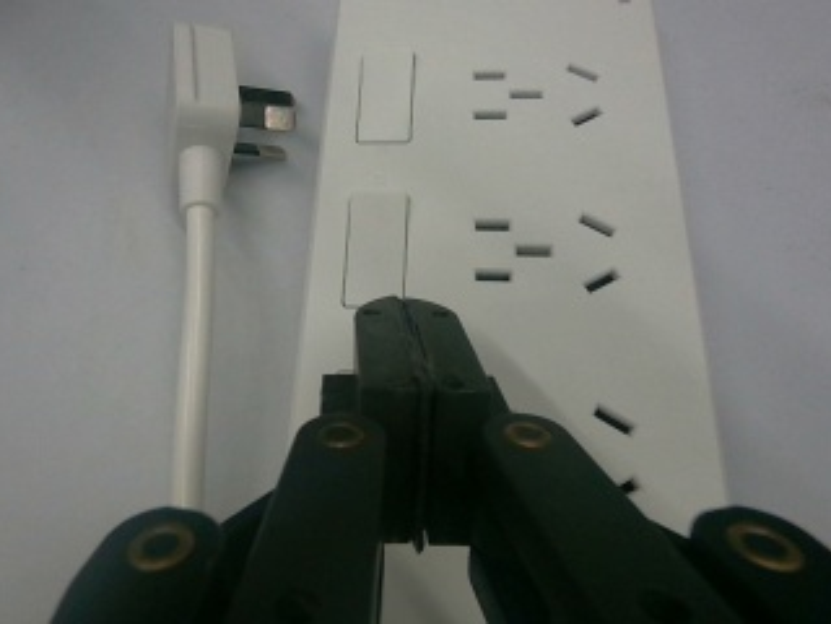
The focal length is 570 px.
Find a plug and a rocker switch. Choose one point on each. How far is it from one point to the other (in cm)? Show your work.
Plug: pixel (209, 97), depth ~ 14.0 cm
Rocker switch: pixel (375, 250), depth ~ 12.9 cm
Offset in the image plane ~ 5.7 cm
Depth offset = 14.0 - 12.9 = 1.1 cm
Total distance = sqrt(offset in the image plane**2 + depth offset**2) = sqrt(5.7**2 + 1.1**2) = 5.8 cm
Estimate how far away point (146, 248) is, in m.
0.166
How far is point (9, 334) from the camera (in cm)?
16.1
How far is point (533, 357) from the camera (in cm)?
11.7
